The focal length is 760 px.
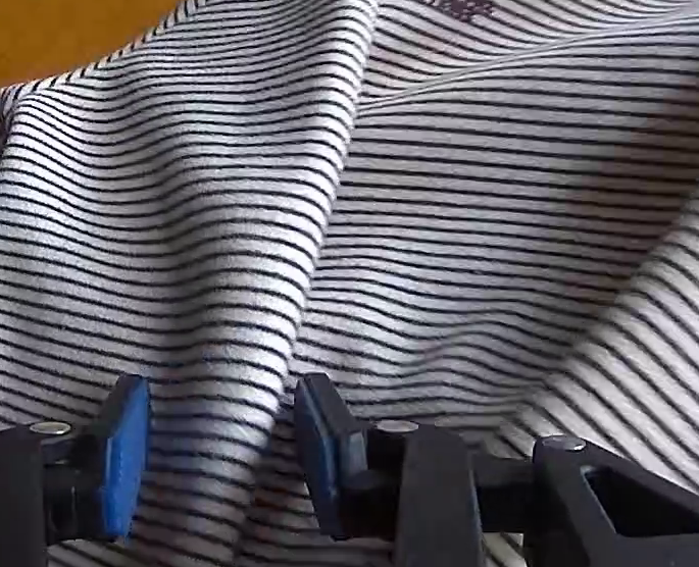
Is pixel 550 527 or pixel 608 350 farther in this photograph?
pixel 608 350

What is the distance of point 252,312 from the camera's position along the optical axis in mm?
143

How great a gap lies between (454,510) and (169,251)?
9.9 cm

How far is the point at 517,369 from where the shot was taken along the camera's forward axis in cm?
14.2

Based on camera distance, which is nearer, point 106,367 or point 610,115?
point 106,367

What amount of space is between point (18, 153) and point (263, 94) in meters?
0.072

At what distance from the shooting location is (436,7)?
0.208 metres

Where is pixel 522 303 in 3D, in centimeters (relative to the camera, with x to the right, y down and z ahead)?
(3.6, 0.4, 15.4)

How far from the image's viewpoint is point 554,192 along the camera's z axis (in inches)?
6.67

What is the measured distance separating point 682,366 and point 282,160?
9.3 cm

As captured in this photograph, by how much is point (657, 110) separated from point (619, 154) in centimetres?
1.5

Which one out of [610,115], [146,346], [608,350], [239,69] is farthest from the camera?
[239,69]

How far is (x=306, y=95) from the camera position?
0.582 feet

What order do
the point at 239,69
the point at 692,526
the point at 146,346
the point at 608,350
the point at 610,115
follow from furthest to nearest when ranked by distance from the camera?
the point at 239,69, the point at 610,115, the point at 146,346, the point at 608,350, the point at 692,526

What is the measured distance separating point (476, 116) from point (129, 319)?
0.096 meters

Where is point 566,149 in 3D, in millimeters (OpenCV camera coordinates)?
(52, -30, 172)

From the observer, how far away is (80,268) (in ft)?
0.541

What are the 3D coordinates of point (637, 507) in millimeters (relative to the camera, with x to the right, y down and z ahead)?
(35, 27, 84)

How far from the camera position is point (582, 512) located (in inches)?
3.07

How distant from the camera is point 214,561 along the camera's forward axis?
12.5cm

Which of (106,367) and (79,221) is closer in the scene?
(106,367)

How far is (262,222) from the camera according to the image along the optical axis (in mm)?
149

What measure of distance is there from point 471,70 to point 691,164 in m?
0.065
